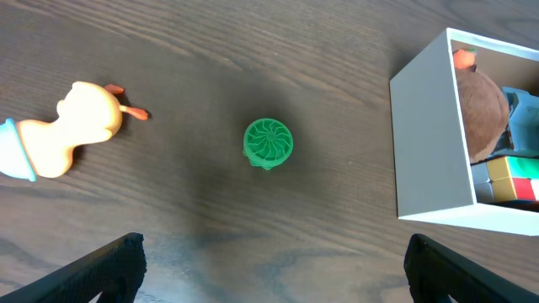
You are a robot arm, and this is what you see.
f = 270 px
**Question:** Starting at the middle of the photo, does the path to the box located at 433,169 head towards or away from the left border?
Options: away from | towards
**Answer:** away from

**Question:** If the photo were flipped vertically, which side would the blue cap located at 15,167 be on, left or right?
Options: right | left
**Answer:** left

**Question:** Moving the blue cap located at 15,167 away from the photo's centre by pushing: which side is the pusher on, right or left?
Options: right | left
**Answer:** right

